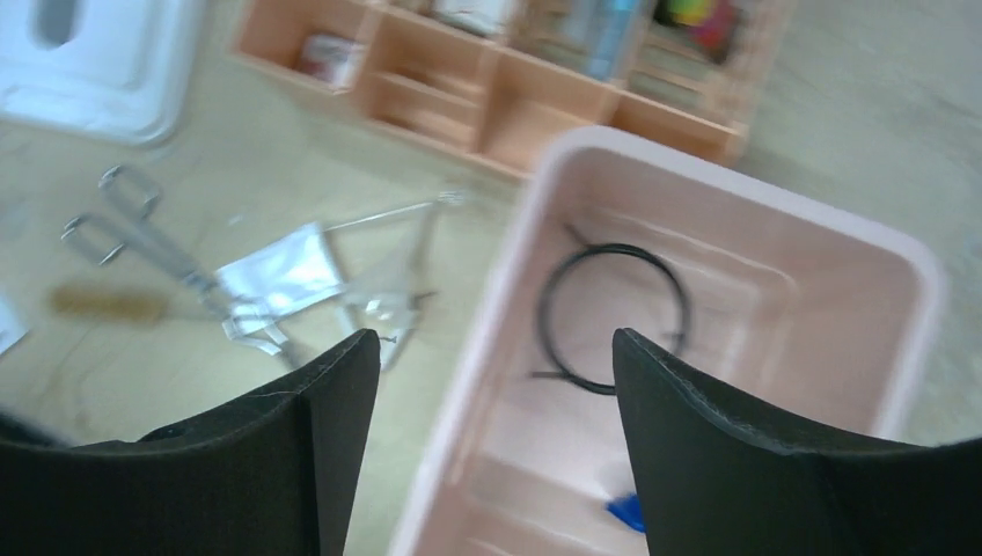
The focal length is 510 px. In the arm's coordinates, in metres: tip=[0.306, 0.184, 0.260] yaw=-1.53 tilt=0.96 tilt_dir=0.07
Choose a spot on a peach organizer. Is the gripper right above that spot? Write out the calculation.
Peach organizer: pixel (510, 110)
Spot straight below the gripper: (507, 329)
Error right in the image ≈ -0.001 m
Error up in the image ≈ 0.158 m
Image right, in the arm's axes = (cos(yaw), sin(yaw)) = (cos(-1.53), sin(-1.53)) = (0.041, -0.999)
Image up, in the arm's axes = (-sin(yaw), cos(yaw)) = (0.999, 0.041)
Move = error right × image right + error up × image up = -0.001 × (0.041, -0.999) + 0.158 × (0.999, 0.041) = (0.158, 0.007) m
New position = tip + move = (0.306, 0.184) + (0.158, 0.007) = (0.464, 0.191) m
Length of the move = √(0.158² + 0.007²) = 0.158 m
Lined up (within 0.02 m)? 0.158 ≥ 0.02, so no
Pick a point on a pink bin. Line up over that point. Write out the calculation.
Pink bin: pixel (816, 286)
Spot straight below the gripper: (507, 329)
Error right in the image ≈ 0.197 m
Error up in the image ≈ 0.025 m
Image right, in the arm's axes = (cos(yaw), sin(yaw)) = (cos(-1.53), sin(-1.53)) = (0.041, -0.999)
Image up, in the arm's axes = (-sin(yaw), cos(yaw)) = (0.999, 0.041)
Move = error right × image right + error up × image up = 0.197 × (0.041, -0.999) + 0.025 × (0.999, 0.041) = (0.033, -0.196) m
New position = tip + move = (0.306, 0.184) + (0.033, -0.196) = (0.339, -0.012) m
Length of the move = √(0.033² + (-0.196)²) = 0.199 m
Already lined up (within 0.02 m)? 0.199 ≥ 0.02, so no
